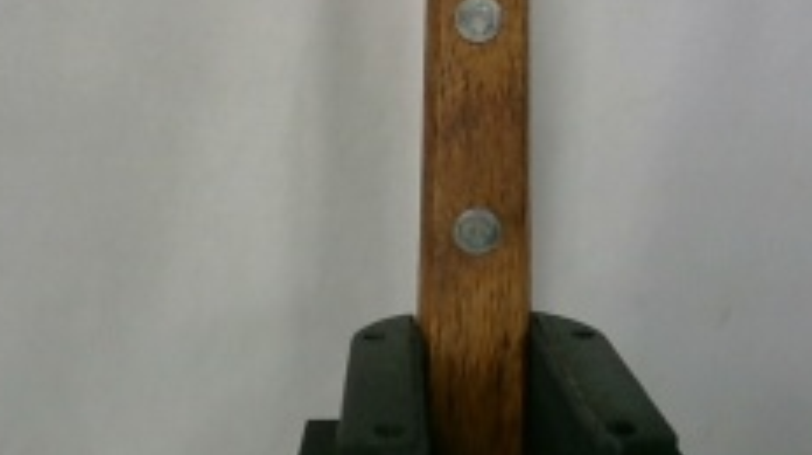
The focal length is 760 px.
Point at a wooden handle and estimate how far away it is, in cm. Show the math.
Pixel: (474, 285)
Edges: (421, 313), (526, 313)
Size in the image = 526 - 421 = 105 px
True size ~ 1.2 cm
Distance = focal length * true size / size in the image = 760 * 1.2 / 105 = 8.7 cm
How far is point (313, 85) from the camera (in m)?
0.134
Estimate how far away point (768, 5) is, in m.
0.135
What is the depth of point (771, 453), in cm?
13.3
